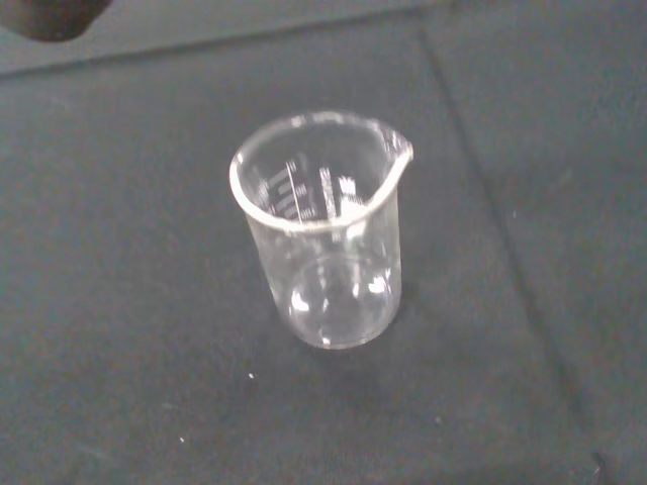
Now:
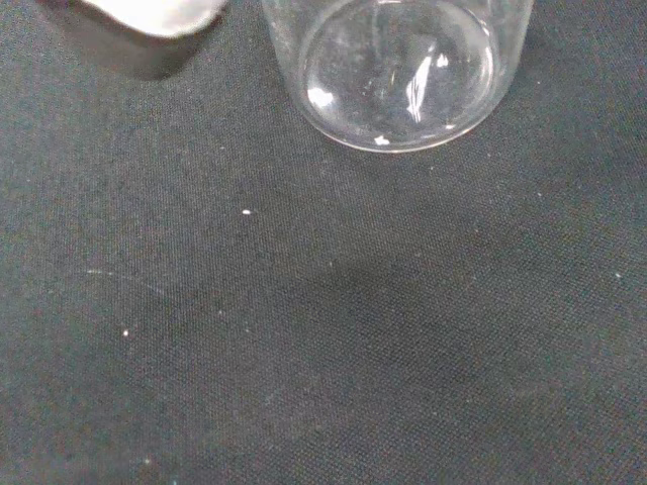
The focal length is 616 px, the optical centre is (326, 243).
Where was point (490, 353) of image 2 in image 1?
[368, 460]
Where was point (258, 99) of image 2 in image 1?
[263, 312]
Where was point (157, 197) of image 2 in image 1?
[204, 365]
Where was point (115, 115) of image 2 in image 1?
[185, 318]
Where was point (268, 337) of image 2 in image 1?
[256, 446]
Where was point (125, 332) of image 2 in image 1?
[182, 440]
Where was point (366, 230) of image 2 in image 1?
[313, 390]
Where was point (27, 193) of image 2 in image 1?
[135, 360]
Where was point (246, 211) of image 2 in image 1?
[250, 375]
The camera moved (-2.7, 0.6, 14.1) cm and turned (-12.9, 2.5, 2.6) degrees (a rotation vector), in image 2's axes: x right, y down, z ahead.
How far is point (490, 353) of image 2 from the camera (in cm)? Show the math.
In image 1: (368, 460)
Lens distortion: small
Without the rotation = (368, 460) rotated by (12.9, -2.5, -2.6) degrees = (346, 312)
Shift in x = 346 - 490 = -144 px
Pixels from centre = 346 - 326 = 20 px
Depth = (focal length · move right - pixels from centre · move ahead) / shift = (616 · (-2.7) - 20 · 14.1) / (-144) = (-1663.2 - 282) / (-144) = -1945.2 / (-144) = 13.5 cm
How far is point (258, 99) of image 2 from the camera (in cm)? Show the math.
In image 1: (263, 312)
Lens distortion: small
Without the rotation = (263, 312) rotated by (12.9, -2.5, -2.6) degrees = (236, 176)
Shift in y = 176 - 99 = 77 px
Pixels from centre = 176 - 243 = -67 px
Depth = (focal length · move down - pixels from centre · move ahead) / shift = (616 · 0.6 - (-67) · 14.1) / 77 = (369.6 - (-944.7)) / 77 = 1314.3 / 77 = 17.1 cm
